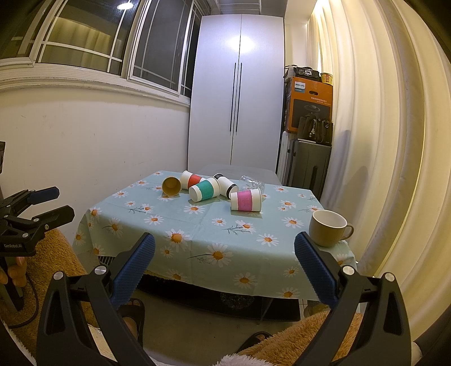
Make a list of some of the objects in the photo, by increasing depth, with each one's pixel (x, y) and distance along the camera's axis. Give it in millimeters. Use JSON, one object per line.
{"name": "ceramic mug", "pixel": [327, 227], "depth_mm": 340}
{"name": "red paper cup", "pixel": [250, 200], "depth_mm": 512}
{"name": "black striped paper cup", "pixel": [227, 187], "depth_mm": 609}
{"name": "brown paper cup", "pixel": [171, 186], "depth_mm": 614}
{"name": "clear plastic cup", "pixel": [250, 183], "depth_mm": 633}
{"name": "red paper cup", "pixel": [187, 179], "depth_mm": 642}
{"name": "black handbag", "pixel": [311, 128], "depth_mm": 1220}
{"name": "gray suitcase", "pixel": [310, 160], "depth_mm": 1256}
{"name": "orange cardboard box", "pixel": [304, 97], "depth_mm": 1287}
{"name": "white wardrobe", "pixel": [236, 99], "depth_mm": 1679}

